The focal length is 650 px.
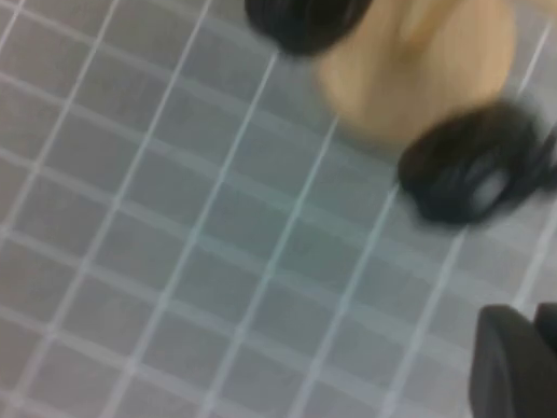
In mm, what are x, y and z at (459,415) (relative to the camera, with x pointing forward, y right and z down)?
(387, 108, 123)

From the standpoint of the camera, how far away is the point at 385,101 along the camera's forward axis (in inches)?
15.58

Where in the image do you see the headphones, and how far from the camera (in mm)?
[469, 172], 301 mm

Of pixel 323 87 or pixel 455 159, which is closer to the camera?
pixel 455 159

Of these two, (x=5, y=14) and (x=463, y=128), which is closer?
(x=463, y=128)

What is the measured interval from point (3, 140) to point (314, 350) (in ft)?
0.710

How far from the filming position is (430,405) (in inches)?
15.17

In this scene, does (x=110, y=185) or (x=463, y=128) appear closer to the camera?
(x=463, y=128)

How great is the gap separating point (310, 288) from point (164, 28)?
180mm

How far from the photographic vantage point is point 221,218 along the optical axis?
38.6cm

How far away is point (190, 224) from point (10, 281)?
104 mm

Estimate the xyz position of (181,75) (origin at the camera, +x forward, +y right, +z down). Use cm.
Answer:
(39.6, -5.8, -8.0)

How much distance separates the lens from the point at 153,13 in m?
0.400

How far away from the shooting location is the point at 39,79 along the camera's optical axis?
385mm

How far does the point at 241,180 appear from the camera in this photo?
0.392 metres

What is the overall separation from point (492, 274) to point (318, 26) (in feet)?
0.614

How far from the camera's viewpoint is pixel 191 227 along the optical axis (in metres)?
0.382

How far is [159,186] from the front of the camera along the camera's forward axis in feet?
1.257
